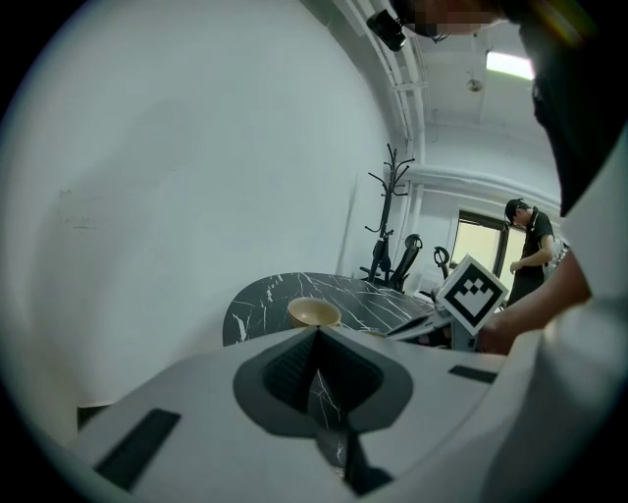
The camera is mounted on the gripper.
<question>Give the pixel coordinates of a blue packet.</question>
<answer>This image doesn't seem to have a blue packet in it.</answer>
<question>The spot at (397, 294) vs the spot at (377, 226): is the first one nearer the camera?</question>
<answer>Yep</answer>
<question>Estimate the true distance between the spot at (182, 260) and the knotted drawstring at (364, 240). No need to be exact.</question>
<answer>There isn't a knotted drawstring in this view.</answer>
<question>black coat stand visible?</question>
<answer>Yep</answer>
